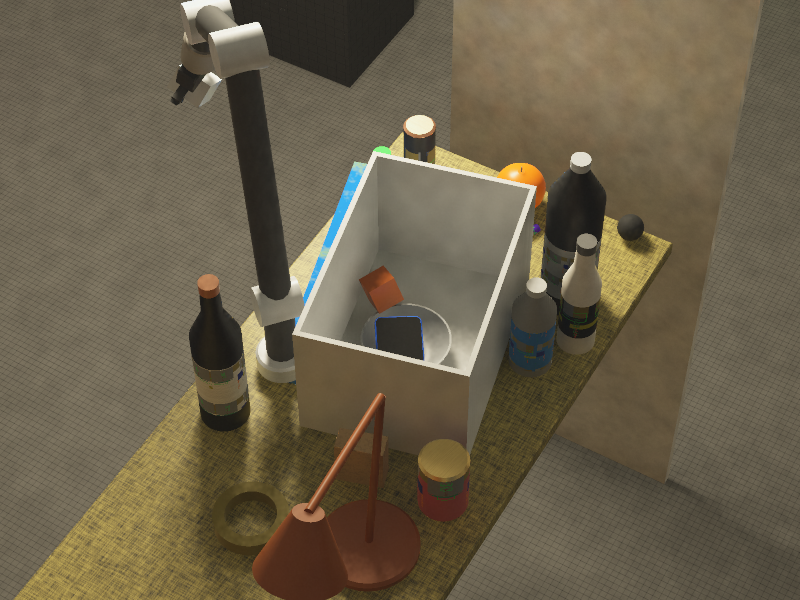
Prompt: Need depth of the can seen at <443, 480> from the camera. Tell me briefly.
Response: About 2.45 m from the camera.

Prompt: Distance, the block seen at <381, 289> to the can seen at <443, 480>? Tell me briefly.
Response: I'd say 0.38 m.

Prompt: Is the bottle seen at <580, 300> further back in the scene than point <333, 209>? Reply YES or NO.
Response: NO

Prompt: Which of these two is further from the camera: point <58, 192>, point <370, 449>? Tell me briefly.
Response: Point <58, 192> is deeper.

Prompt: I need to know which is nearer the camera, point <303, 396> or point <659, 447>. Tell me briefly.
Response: Point <303, 396> is the nearer one.

